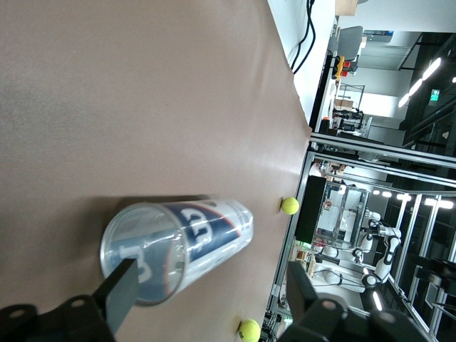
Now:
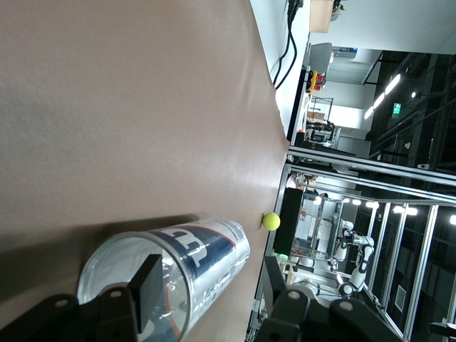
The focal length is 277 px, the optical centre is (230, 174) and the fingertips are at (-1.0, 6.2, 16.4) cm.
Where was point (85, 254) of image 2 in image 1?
[107, 217]
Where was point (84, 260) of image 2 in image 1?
[106, 222]
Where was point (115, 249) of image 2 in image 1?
[132, 212]
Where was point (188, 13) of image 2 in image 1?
[197, 2]
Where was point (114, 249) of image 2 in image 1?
[131, 212]
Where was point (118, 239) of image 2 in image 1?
[135, 207]
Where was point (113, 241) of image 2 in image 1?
[131, 209]
